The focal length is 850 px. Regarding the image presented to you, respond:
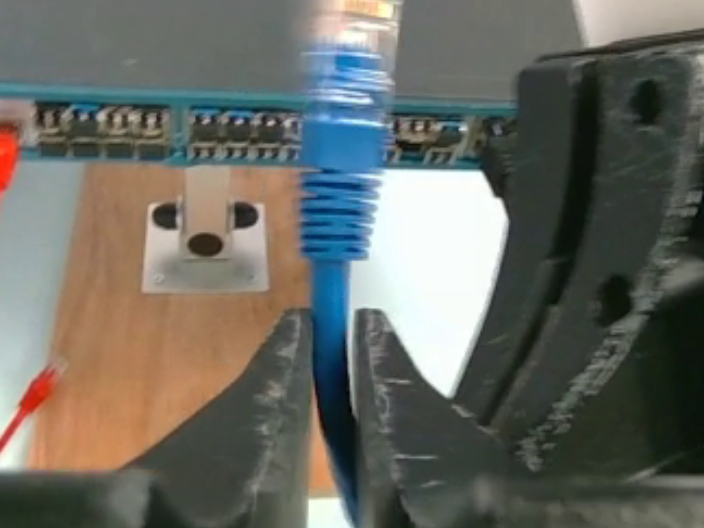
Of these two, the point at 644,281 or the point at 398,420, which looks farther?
the point at 644,281

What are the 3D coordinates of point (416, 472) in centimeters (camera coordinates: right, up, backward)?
(0.6, -2.0, -8.1)

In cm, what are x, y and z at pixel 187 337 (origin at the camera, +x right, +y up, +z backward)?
(-12.5, -5.6, -64.6)

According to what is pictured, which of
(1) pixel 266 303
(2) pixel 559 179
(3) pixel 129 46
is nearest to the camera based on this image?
(2) pixel 559 179

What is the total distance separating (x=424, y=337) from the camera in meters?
0.684

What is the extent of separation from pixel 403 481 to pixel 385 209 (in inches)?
27.59

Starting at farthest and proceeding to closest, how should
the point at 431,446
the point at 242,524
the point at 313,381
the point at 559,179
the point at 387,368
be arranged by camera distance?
1. the point at 559,179
2. the point at 313,381
3. the point at 387,368
4. the point at 431,446
5. the point at 242,524

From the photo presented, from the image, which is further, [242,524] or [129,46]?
[129,46]

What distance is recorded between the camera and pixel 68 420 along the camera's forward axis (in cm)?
58.9

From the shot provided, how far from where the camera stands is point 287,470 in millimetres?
101

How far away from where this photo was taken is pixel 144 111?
0.368m

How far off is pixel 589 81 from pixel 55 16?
0.995 ft

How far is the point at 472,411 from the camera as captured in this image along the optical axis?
0.160m

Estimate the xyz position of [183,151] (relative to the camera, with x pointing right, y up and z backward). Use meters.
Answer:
(-0.077, 0.052, -0.388)

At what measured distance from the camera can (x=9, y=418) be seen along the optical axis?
23.26 inches

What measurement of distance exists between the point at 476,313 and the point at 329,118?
0.581 meters

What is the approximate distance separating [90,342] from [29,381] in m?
0.051

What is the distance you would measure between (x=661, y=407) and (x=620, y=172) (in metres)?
0.043

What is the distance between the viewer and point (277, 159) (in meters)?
0.394

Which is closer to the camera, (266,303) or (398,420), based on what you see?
(398,420)

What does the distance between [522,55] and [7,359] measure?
431mm

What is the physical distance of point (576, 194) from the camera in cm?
16.1

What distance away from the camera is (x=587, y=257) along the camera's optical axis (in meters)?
0.154
